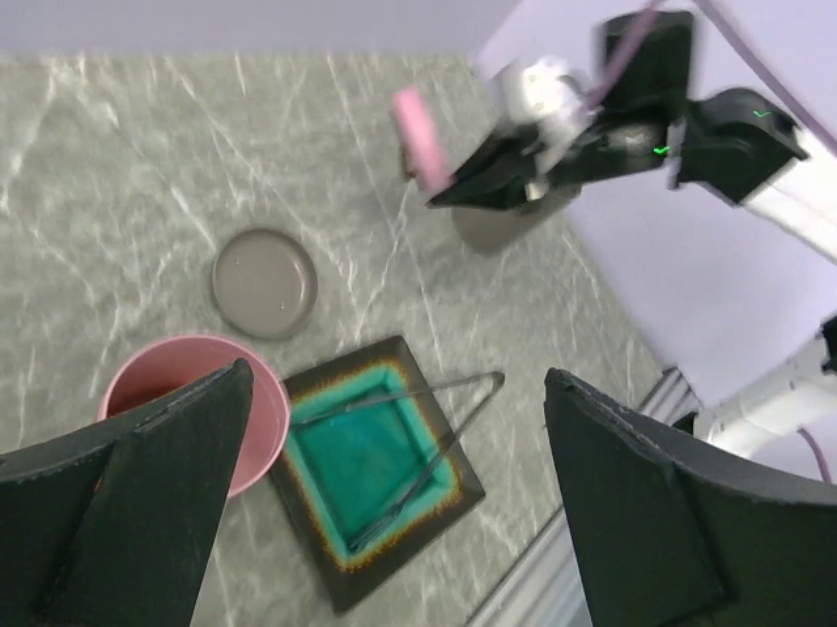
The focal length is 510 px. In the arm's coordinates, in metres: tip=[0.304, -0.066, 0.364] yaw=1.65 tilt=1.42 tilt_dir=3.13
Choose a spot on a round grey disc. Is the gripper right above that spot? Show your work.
Round grey disc: pixel (263, 271)
Going straight down, the gripper lands at: (177, 518)
Error right in the picture ≈ 0.025 m
Error up in the picture ≈ 0.242 m
Picture right, in the arm's axes = (cos(yaw), sin(yaw)) = (cos(1.65), sin(1.65)) = (-0.079, 0.997)
Picture up, in the arm's axes = (-sin(yaw), cos(yaw)) = (-0.997, -0.079)
Move = error right × picture right + error up × picture up = 0.025 × (-0.079, 0.997) + 0.242 × (-0.997, -0.079) = (-0.243, 0.006) m
New position = tip + move = (0.304, -0.066) + (-0.243, 0.006) = (0.061, -0.060) m
Distance to move = √((-0.243)² + 0.006²) = 0.243 m
Lined up (within 0.02 m)? 0.243 ≥ 0.02, so no
